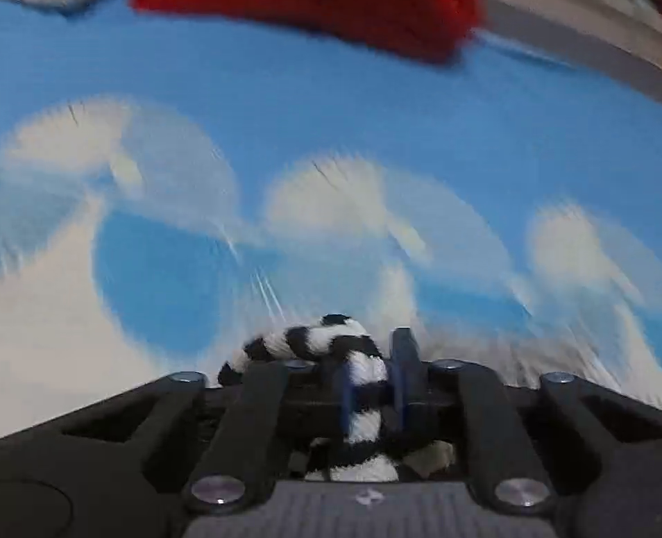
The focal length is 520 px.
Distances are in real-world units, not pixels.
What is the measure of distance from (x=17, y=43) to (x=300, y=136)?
0.44 meters

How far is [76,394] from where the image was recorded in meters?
0.34

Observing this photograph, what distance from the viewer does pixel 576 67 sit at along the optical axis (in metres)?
0.99

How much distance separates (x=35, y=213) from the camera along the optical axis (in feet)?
1.41

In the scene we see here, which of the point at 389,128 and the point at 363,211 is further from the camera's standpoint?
the point at 389,128

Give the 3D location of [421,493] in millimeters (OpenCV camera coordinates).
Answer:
(11, 30, 63)

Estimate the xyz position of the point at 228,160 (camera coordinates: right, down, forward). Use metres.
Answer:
(-0.113, -0.117, 0.544)

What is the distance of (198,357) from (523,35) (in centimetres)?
101.1

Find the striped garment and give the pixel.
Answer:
(363,384)

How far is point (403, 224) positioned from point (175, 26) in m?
0.47

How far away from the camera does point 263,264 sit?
0.47 meters

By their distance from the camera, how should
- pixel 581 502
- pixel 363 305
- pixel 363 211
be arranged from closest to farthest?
1. pixel 581 502
2. pixel 363 305
3. pixel 363 211

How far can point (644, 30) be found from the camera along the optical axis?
1.18 metres

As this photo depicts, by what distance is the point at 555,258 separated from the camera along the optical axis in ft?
1.89

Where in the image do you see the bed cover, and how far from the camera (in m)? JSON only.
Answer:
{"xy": [457, 151], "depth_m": 0.667}

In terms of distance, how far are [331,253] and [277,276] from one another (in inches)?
2.52

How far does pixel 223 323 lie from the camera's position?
0.42 metres

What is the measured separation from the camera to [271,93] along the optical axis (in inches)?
25.32

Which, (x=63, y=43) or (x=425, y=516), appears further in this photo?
(x=63, y=43)
